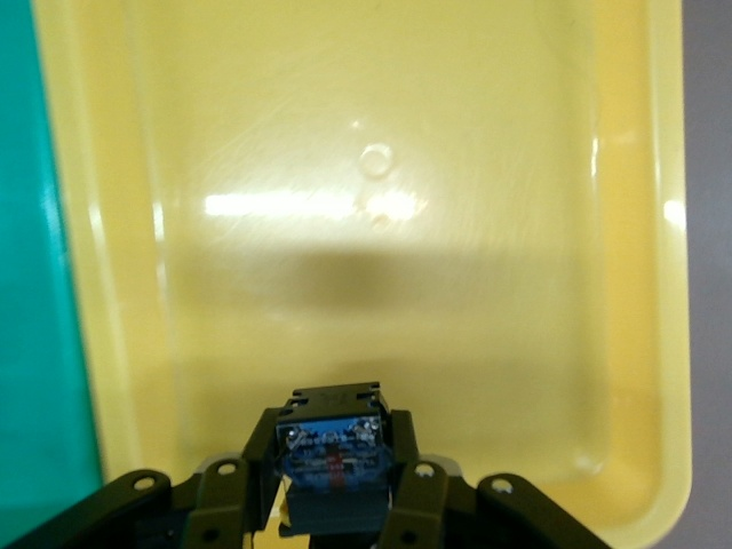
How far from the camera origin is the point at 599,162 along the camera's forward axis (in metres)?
0.215

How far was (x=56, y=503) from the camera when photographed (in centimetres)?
21.7

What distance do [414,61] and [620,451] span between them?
220 mm

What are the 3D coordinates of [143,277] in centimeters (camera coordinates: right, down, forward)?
(-10.4, 0.0, 20.2)

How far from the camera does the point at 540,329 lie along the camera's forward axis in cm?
22.3

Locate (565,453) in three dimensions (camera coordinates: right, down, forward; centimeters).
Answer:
(10.3, 9.3, 23.0)

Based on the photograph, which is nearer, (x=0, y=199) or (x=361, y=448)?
(x=361, y=448)

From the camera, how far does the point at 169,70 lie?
204 millimetres

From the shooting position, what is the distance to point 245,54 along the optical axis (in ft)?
0.674

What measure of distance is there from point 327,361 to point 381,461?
0.287 feet

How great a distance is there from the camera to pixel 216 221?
21.1 centimetres

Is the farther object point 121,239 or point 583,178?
point 583,178

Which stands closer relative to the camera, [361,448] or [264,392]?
[361,448]

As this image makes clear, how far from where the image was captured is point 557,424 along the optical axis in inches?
9.01

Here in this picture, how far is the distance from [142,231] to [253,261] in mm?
52

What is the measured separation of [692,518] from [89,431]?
31.5cm

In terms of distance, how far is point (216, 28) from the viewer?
0.204 metres
